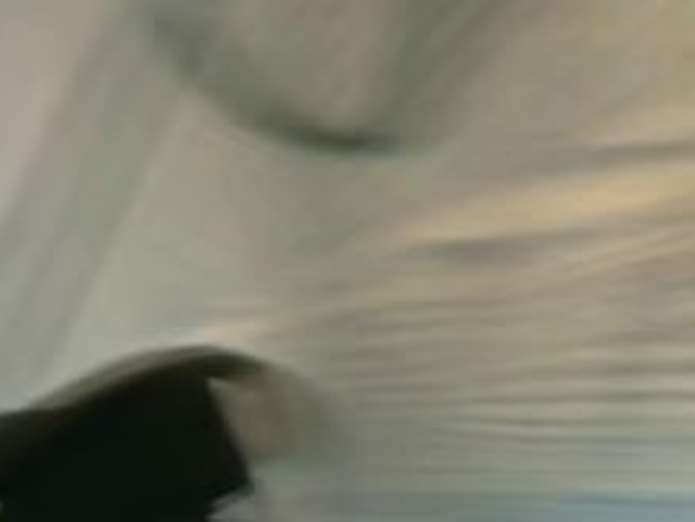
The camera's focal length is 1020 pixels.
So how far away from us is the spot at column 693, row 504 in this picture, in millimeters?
195
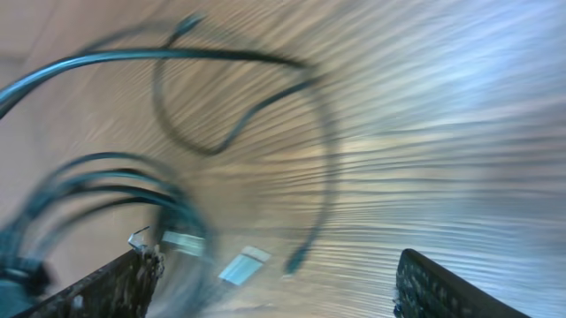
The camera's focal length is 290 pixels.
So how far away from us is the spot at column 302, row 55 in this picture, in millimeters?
241
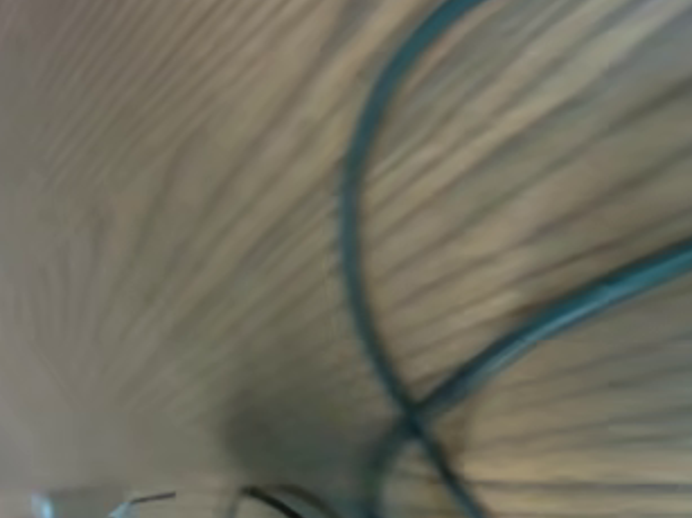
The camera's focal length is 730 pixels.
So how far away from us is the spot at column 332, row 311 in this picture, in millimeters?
219
